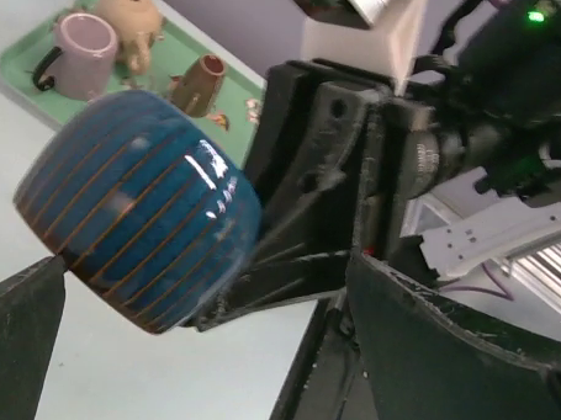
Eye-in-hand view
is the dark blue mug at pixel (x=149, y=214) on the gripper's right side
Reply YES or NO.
NO.
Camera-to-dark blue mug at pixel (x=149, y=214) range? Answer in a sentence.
It's about 14.0cm away.
